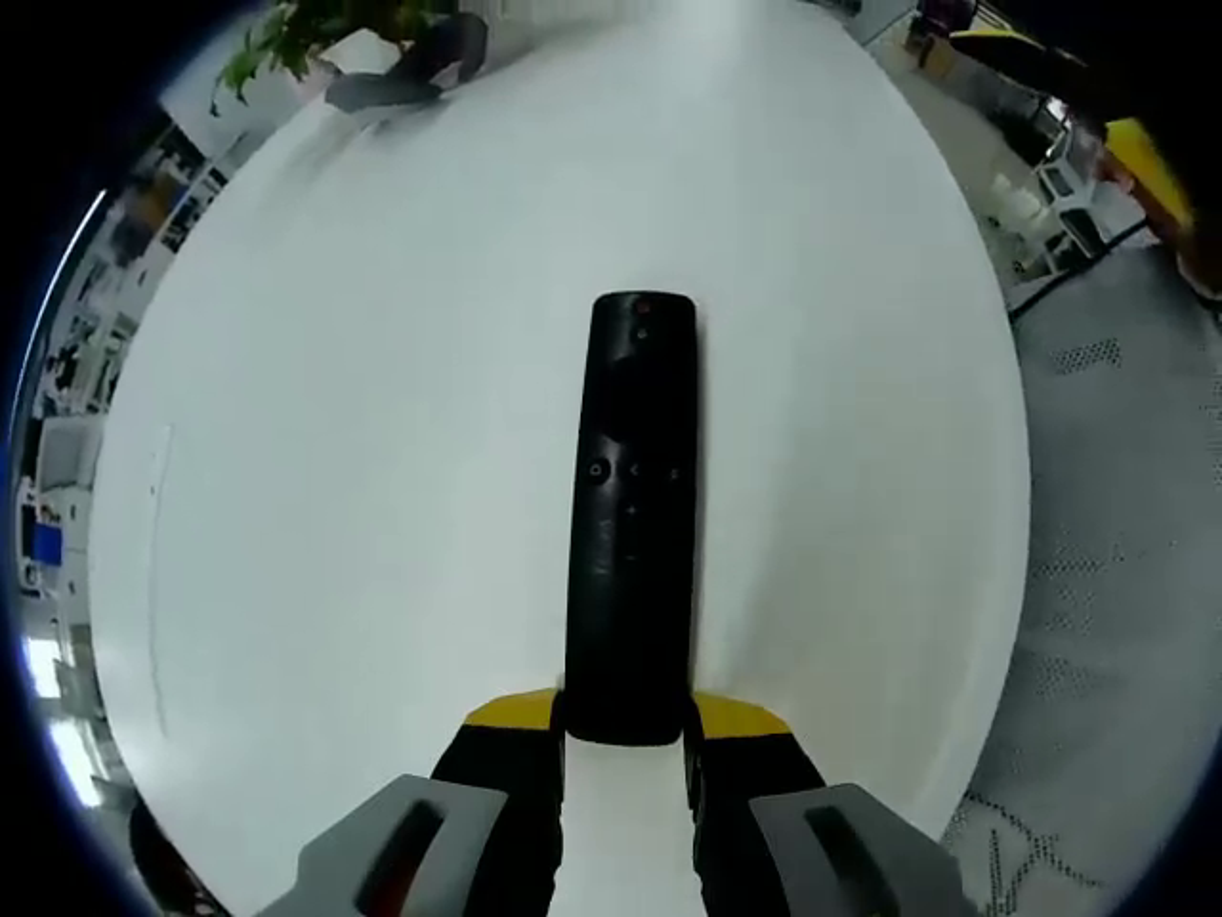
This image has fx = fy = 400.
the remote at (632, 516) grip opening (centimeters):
3.5
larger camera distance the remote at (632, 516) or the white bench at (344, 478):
white bench
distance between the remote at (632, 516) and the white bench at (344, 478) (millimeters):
125
